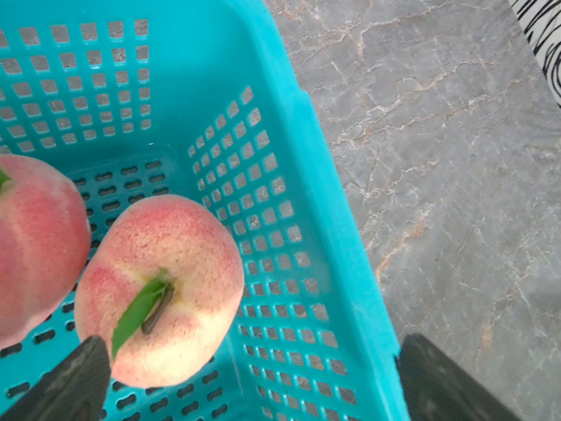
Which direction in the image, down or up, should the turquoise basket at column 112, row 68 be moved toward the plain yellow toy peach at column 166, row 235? down
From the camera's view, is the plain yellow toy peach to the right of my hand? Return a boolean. false
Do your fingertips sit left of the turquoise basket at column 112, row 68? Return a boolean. false
